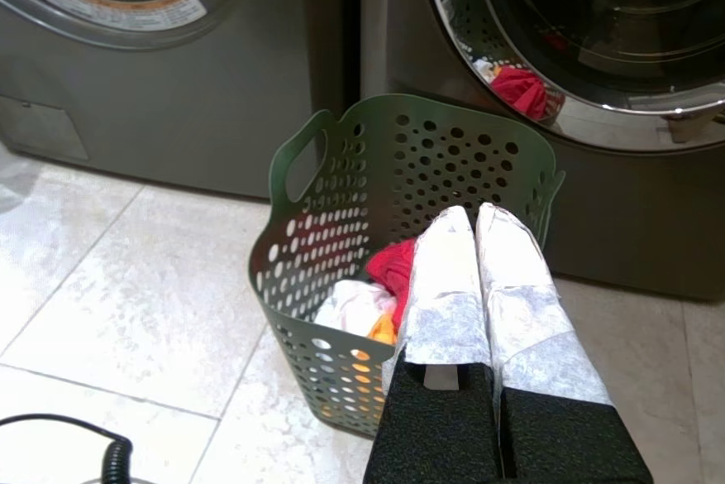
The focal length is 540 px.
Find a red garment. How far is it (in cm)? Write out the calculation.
Location: (517, 85)
Endpoints: (499, 72), (546, 107)
Size in the image = sqrt((546 - 499)^2 + (107 - 72)^2) = 59 px
Real size: about 7.4 cm
Distance = focal length * real size / size in the image = 540 * 7.4 / 59 = 67.7 cm
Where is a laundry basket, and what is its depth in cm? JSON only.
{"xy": [425, 155], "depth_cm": 78.2}
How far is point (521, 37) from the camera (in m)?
0.64
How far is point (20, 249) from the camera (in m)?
0.87
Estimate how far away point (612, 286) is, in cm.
94.2
